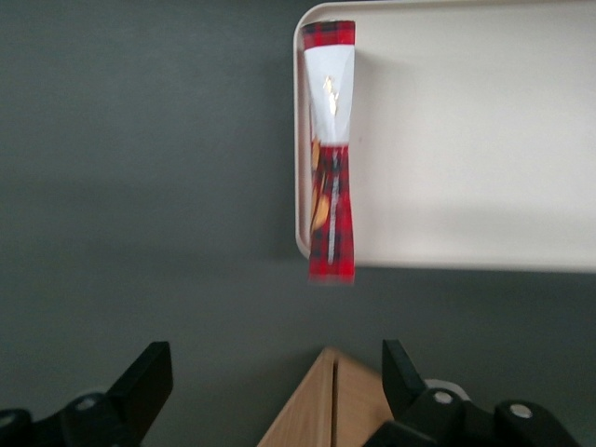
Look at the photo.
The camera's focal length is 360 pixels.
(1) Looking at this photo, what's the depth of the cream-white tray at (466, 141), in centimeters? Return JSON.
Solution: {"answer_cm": 37.9}
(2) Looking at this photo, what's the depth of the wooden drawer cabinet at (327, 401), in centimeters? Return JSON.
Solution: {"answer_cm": 36.2}
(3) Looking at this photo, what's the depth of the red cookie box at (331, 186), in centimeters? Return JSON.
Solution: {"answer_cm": 29.3}
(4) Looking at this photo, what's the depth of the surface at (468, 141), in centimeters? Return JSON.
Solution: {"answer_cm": 37.9}
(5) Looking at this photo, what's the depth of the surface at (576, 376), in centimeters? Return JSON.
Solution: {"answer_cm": 43.7}
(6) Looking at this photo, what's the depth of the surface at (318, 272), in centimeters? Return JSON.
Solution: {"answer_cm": 31.4}
